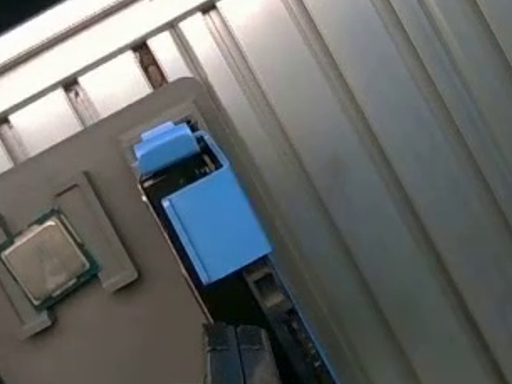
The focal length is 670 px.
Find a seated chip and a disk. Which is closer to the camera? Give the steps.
Seated chip: at (44, 260), depth ≈ 31.5 cm
Disk: at (203, 215), depth ≈ 17.7 cm
Depths: 17.7 < 31.5
Closer: disk
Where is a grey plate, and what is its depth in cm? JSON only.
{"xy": [128, 342], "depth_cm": 32.7}
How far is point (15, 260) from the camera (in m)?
0.315
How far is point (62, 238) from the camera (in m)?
0.315
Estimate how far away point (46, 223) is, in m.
0.315
